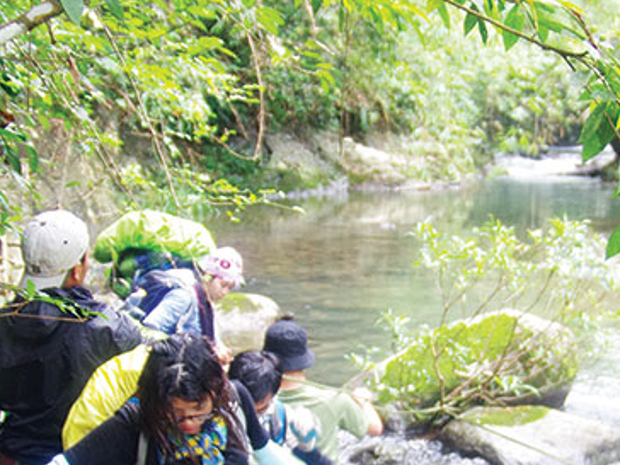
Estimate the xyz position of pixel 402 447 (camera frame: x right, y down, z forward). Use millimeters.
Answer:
(721, 1667, 7208)

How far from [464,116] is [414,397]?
1882cm

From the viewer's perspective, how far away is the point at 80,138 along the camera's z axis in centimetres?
529

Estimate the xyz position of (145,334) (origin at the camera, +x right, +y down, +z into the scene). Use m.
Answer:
(-0.66, 0.42, 3.83)

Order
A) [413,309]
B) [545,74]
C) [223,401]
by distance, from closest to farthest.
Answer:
[223,401] → [413,309] → [545,74]

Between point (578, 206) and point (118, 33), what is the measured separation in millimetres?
24634

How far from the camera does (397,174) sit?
29.9 meters

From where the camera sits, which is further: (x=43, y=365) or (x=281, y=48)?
(x=281, y=48)

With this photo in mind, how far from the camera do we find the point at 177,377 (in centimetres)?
286

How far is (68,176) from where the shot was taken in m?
10.3

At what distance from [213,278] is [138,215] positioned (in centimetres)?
48

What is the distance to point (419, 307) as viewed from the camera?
40.2ft

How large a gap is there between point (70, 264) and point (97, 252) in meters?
1.48

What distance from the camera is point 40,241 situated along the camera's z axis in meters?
3.50

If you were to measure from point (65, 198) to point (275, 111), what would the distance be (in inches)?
591

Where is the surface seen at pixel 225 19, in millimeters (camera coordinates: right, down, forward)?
(-442, -1118, 5303)

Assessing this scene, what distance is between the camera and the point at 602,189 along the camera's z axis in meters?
35.0

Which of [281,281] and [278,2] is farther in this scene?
[278,2]

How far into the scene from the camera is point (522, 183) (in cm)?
3763

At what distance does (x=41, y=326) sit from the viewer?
142 inches

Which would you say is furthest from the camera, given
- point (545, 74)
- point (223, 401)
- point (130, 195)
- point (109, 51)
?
point (545, 74)

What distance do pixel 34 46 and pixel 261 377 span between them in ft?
5.19

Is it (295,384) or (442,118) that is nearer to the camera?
(295,384)
